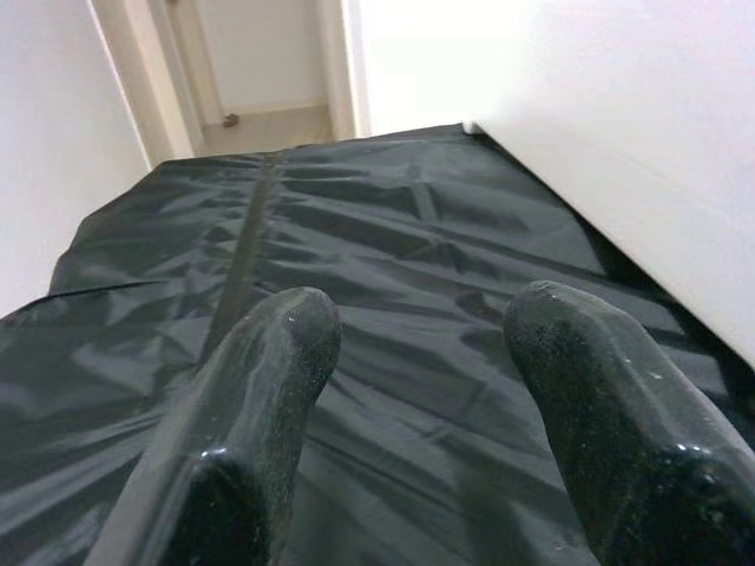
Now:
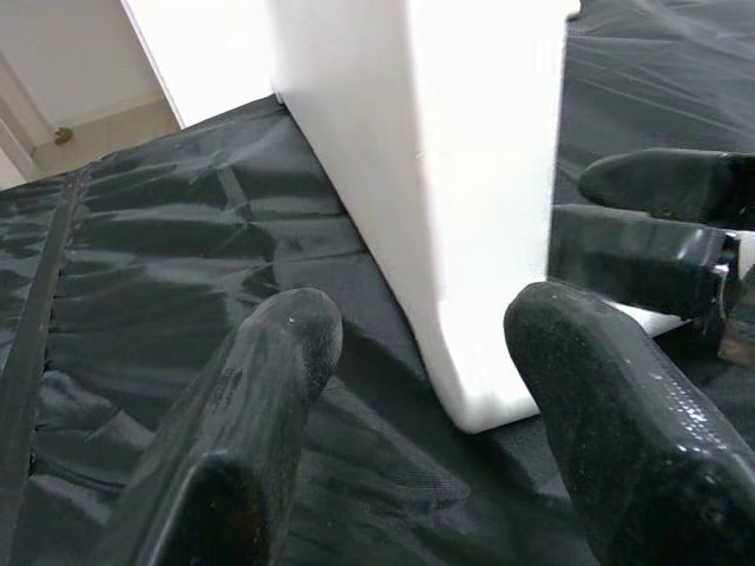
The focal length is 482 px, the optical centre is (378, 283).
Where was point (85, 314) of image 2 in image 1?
[285, 280]
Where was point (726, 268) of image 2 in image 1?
out of view
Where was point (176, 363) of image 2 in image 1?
[372, 351]
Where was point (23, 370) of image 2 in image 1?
[230, 315]
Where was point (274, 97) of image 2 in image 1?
[460, 126]
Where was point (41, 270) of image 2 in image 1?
[245, 231]
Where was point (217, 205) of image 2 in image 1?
[409, 216]
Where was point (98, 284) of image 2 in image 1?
[296, 257]
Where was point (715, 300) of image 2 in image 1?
out of view
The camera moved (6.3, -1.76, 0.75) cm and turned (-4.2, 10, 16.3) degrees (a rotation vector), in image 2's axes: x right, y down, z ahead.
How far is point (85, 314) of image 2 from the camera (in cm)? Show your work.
In image 1: (285, 280)
Lens distortion: small
With the camera's turn undone = (285, 280) rotated by (4.2, -10, -16.3) degrees = (193, 284)
Parallax in x = 193 - 85 = 108 px
Pixels from centre = 193 - 378 = -185 px
Depth = (focal length * move right - pixels from centre * move ahead) / parallax = (482 * 6.3 - (-185) * 0.75) / 108 = (3036.6 - (-138.75)) / 108 = 3175.35 / 108 = 29.4 cm
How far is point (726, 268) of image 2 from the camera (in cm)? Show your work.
In image 1: out of view, so can't triangulate
Depth: about 13.2 cm
